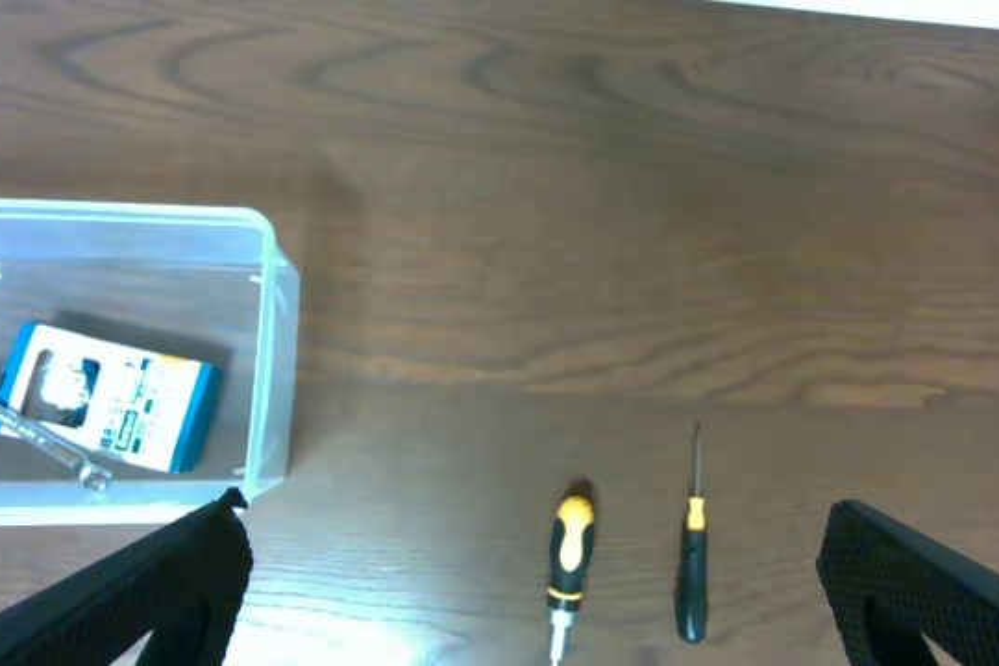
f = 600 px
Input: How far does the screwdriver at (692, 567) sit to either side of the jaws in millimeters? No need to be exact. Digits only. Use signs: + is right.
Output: 116
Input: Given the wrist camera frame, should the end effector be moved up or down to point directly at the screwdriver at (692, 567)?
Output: down
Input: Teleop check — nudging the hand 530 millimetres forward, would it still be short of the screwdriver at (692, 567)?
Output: no
